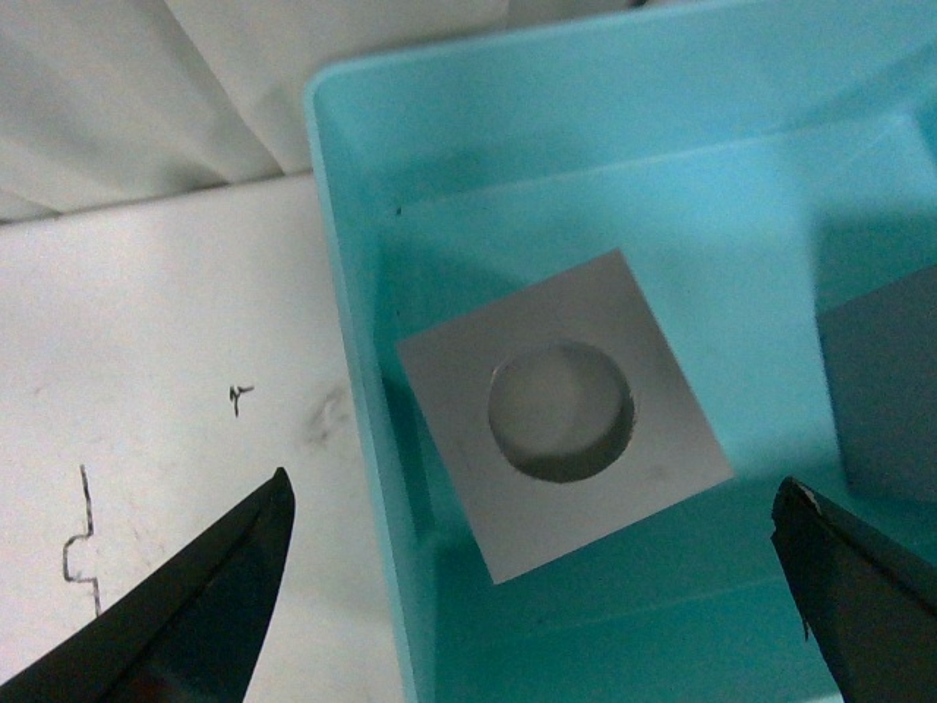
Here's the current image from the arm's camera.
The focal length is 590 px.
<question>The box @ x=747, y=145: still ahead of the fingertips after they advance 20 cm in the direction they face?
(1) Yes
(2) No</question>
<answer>(1) Yes</answer>
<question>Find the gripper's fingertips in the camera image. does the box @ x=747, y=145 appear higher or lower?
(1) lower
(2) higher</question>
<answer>(2) higher</answer>
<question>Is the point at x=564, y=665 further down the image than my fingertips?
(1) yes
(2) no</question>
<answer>(1) yes</answer>
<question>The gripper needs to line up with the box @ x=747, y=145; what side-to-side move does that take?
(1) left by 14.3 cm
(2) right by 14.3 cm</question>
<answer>(2) right by 14.3 cm</answer>
